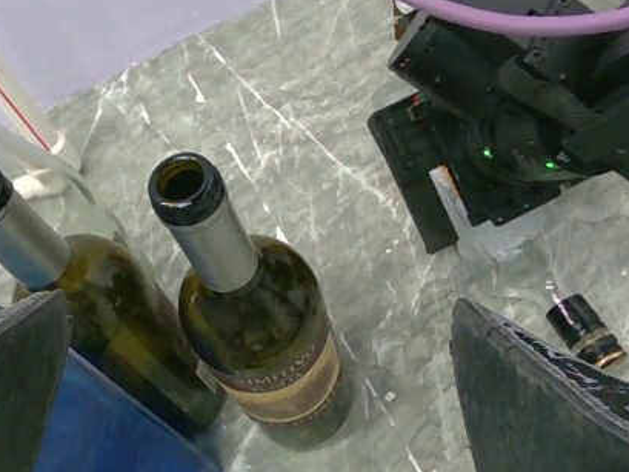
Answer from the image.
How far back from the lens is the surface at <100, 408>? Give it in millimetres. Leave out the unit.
305
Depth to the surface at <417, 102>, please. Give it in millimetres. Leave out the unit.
426
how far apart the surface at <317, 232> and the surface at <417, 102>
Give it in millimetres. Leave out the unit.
179
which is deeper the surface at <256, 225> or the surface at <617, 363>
surface at <256, 225>
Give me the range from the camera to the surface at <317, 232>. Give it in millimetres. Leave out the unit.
571
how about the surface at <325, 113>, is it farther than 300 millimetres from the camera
yes
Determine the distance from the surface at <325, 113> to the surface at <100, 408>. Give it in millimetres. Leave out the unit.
401
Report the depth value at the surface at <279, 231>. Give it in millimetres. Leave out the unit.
577
